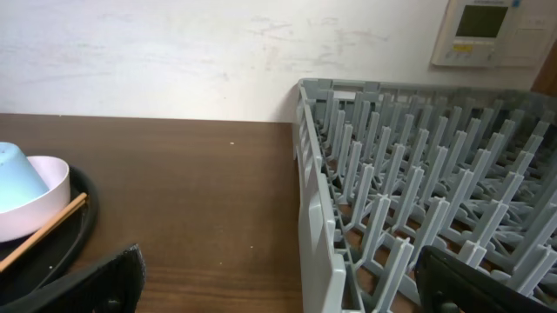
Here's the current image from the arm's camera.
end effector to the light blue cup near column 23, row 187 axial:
19 cm
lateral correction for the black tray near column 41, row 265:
left
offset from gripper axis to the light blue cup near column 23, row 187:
left 28 cm, then down 9 cm
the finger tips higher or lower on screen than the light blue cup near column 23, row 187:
lower
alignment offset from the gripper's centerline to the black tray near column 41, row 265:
left 24 cm, then down 15 cm
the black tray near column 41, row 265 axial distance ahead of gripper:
14 cm
